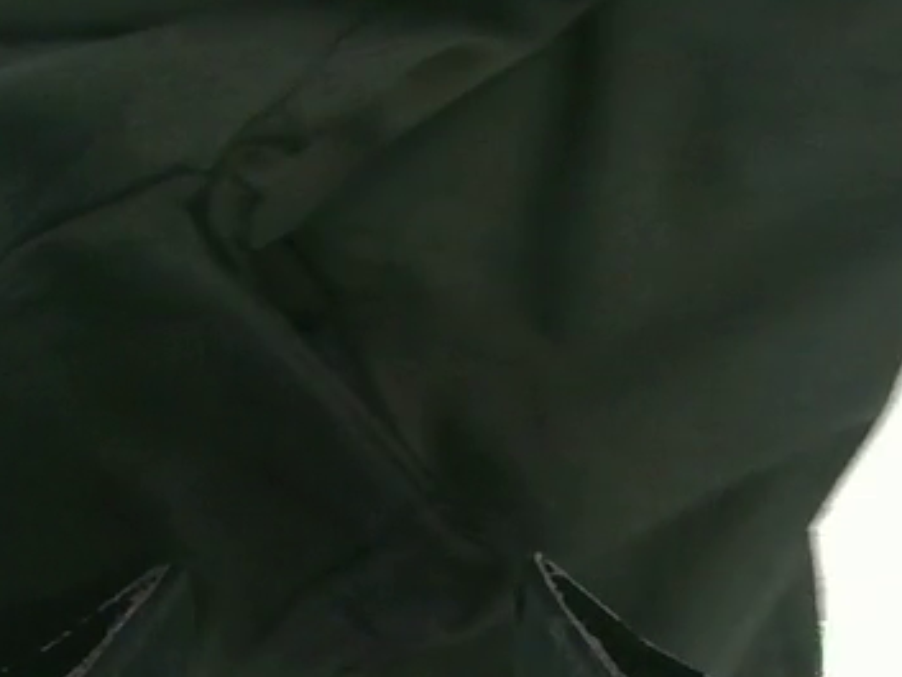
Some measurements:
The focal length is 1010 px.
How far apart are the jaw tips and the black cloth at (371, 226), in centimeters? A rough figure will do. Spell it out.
five centimetres

